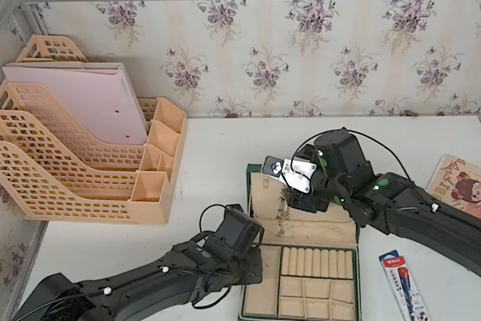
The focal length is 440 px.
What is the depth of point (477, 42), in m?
1.114
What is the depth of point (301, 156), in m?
0.818
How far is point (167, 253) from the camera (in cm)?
62.8
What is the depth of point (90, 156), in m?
1.084
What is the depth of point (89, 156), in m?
1.084
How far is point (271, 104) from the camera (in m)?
1.240
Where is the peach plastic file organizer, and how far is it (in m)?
(31, 147), 0.959 m
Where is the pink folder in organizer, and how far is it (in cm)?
(106, 109), 97.0 cm
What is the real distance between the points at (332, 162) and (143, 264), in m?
0.307
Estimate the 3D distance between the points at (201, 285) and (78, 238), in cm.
50.7
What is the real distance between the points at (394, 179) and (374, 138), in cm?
8.7
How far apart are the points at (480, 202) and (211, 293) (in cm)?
71.1
